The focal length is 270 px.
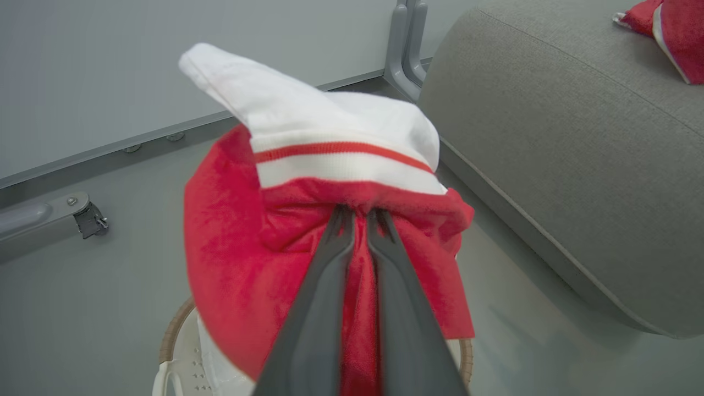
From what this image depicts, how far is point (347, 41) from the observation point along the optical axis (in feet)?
2.05

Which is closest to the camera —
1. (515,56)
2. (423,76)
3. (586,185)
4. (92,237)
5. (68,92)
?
(586,185)

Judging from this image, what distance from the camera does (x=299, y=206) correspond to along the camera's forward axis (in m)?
0.09

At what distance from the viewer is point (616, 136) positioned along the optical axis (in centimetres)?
29.9

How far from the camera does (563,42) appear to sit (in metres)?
0.34

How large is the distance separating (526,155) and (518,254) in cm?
22.6

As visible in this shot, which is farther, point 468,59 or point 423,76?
point 423,76

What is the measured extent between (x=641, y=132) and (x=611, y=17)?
18.5 centimetres

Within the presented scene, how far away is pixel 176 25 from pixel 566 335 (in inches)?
32.60

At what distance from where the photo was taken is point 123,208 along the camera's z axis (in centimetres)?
51.0

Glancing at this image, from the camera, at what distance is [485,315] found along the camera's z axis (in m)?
0.44

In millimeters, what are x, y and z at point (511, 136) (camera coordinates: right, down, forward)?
(236, -78, 398)

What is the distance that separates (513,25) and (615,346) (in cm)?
54.1

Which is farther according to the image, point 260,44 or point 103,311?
point 260,44

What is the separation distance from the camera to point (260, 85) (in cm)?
8.5

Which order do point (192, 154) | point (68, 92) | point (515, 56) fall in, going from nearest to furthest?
point (515, 56), point (68, 92), point (192, 154)

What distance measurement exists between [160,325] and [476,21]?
26.75 inches

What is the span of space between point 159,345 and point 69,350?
0.445 ft

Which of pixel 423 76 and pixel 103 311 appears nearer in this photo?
pixel 103 311

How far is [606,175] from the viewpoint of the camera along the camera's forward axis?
1.031 feet

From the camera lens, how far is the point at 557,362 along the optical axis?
0.41 meters

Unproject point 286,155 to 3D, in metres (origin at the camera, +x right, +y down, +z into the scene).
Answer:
(-0.020, -0.010, 0.082)

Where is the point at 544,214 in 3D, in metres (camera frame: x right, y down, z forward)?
(0.288, 0.039, 0.399)
